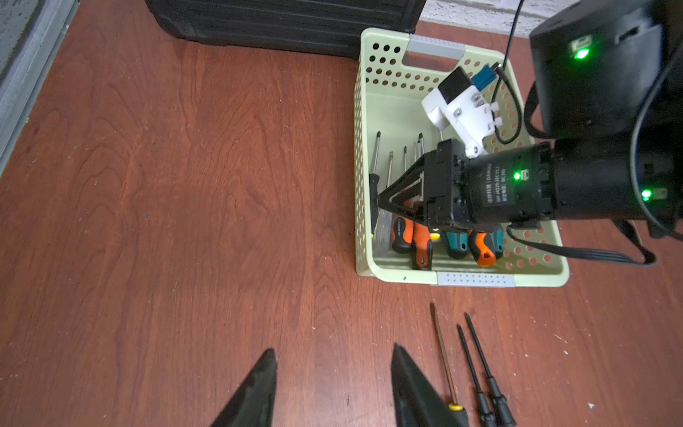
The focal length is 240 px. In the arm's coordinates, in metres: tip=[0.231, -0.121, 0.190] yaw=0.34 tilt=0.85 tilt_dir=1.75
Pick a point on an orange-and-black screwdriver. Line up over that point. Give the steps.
Orange-and-black screwdriver: at (402, 227)
Where the gripper would land: (309, 328)
Offset right in the image ≈ 0.107 m
Offset up in the image ≈ 0.105 m
Image right, in the arm's axes = (cos(yaw), sin(yaw)) = (cos(0.34), sin(0.34)) = (0.943, 0.333)
Image up, in the arm's axes = (-sin(yaw), cos(yaw)) = (-0.333, 0.943)
Move = offset right × image right + offset up × image up = 0.107 × (0.943, 0.333) + 0.105 × (-0.333, 0.943) = (0.066, 0.135) m
Goal = tip + move = (0.231, -0.121) + (0.066, 0.135) = (0.297, 0.014) m
Length of the move = √(0.066² + 0.135²) = 0.150 m
Lined up to begin with (within 0.02 m)? 0.150 ≥ 0.02, so no
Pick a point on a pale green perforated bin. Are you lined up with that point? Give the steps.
Pale green perforated bin: at (392, 86)
Where the gripper would land: (309, 328)
Offset right in the image ≈ 0.117 m
Offset up in the image ≈ 0.326 m
Image right, in the arm's axes = (cos(yaw), sin(yaw)) = (cos(0.34), sin(0.34)) = (0.943, 0.333)
Image up, in the arm's axes = (-sin(yaw), cos(yaw)) = (-0.333, 0.943)
Move = offset right × image right + offset up × image up = 0.117 × (0.943, 0.333) + 0.326 × (-0.333, 0.943) = (0.002, 0.346) m
Goal = tip + move = (0.231, -0.121) + (0.002, 0.346) = (0.233, 0.225) m
Length of the move = √(0.002² + 0.346²) = 0.346 m
Lined up (within 0.02 m)? 0.346 ≥ 0.02, so no
